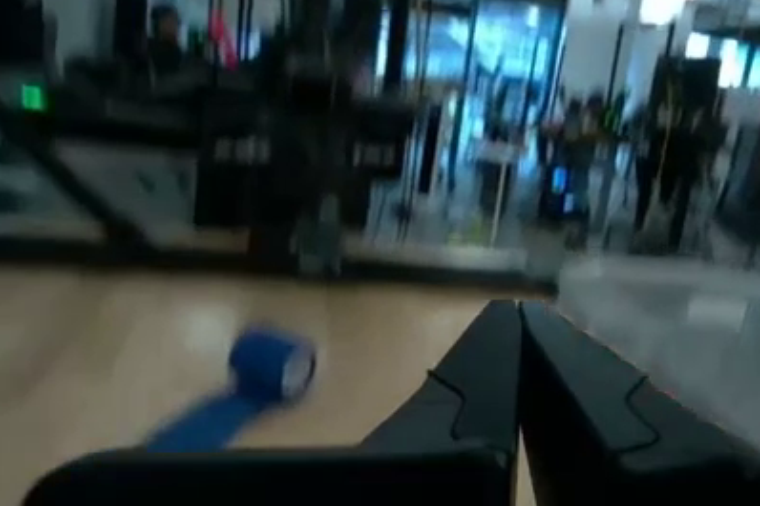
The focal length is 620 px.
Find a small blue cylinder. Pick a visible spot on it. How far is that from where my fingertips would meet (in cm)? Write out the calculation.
Where the fingertips would meet: at (519, 324), depth ~ 10.9 cm
Small blue cylinder: at (272, 359), depth ~ 45.5 cm
Forward = object depth - fingertip depth = 45.5 - 10.9 = 34.6 cm
Right of the fingertips ~ -14.8 cm
Down from the fingertips ~ 8.5 cm
Straight-line distance = sqrt(forward**2 + right**2 + down**2) = sqrt(34.6**2 + (-14.8)**2 + 8.5**2) = 38.6 cm
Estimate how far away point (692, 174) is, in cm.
468.6
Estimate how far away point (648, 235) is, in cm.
481.0
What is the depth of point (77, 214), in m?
0.80
